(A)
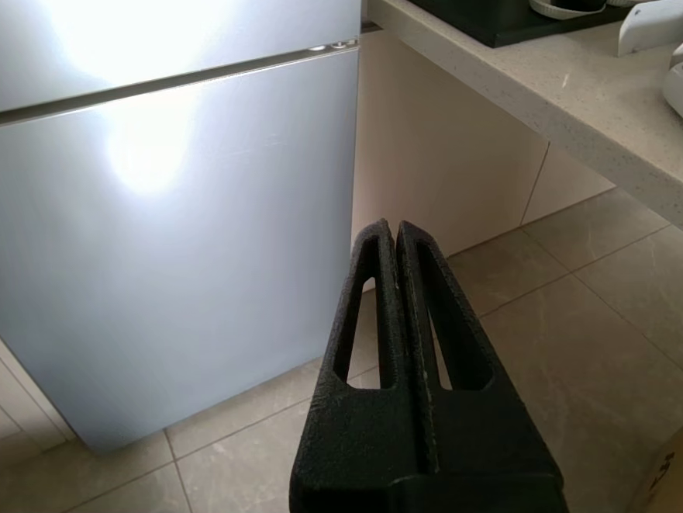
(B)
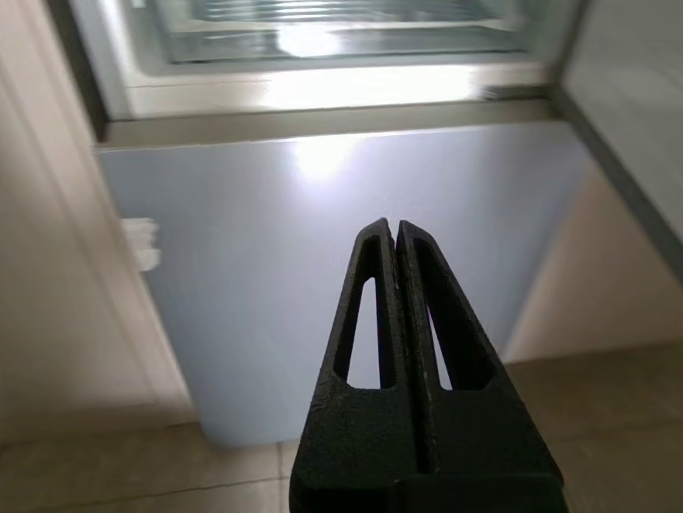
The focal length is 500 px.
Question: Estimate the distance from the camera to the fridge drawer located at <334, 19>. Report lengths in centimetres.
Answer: 60.5 cm

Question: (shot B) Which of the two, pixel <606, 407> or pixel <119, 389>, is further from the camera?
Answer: Pixel <606, 407>

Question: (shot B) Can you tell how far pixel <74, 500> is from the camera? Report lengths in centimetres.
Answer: 105.5 cm

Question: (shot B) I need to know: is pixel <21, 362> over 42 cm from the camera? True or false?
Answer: True

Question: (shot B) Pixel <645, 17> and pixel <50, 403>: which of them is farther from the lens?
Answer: Pixel <50, 403>

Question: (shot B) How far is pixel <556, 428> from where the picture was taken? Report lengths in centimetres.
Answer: 115.1 cm

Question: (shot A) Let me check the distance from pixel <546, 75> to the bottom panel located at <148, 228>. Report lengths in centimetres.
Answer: 58.4 cm

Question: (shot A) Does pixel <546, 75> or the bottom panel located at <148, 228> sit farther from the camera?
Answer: The bottom panel located at <148, 228>

